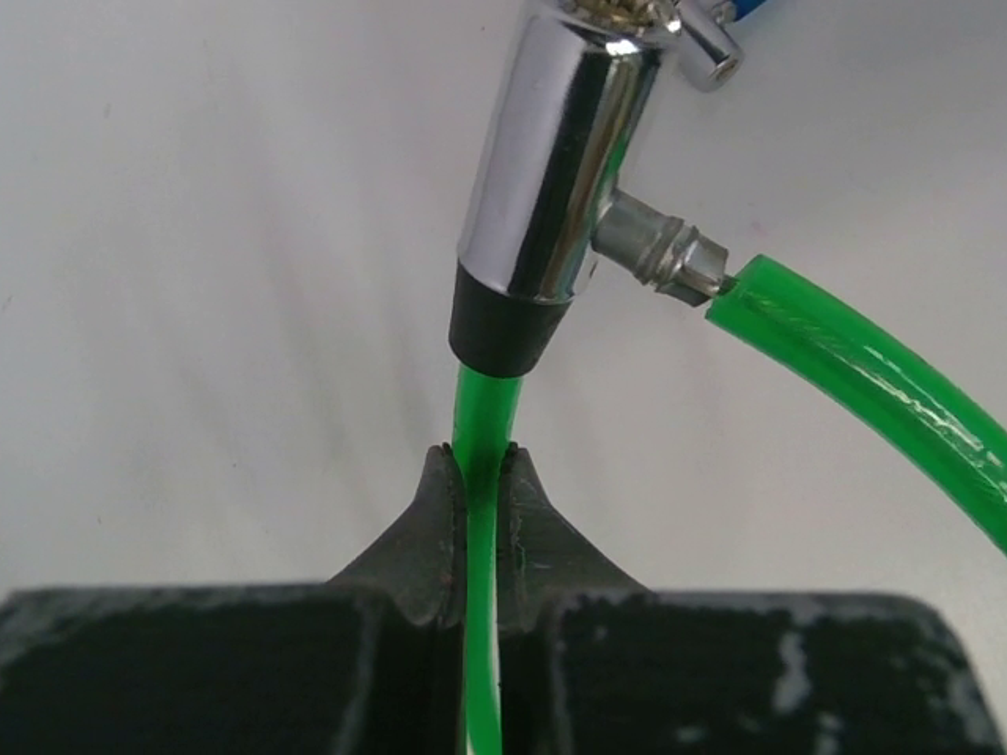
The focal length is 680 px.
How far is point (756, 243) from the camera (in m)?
0.319
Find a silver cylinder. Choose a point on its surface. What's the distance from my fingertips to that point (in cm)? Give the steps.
Where the fingertips would meet: pixel (488, 460), depth ≈ 14.9 cm
Silver cylinder: pixel (592, 43), depth ≈ 7.9 cm
Forward = object depth − fingertip depth = 7.9 − 14.9 = -7.0 cm
Right of the fingertips ≈ 1.3 cm
Down from the fingertips ≈ -5.7 cm
Total distance = √(forward² + right² + down²) = √((-7.0)² + 1.3² + (-5.7)²) = 9.1 cm
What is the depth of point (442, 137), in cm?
34.3
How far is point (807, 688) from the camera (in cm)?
3.2
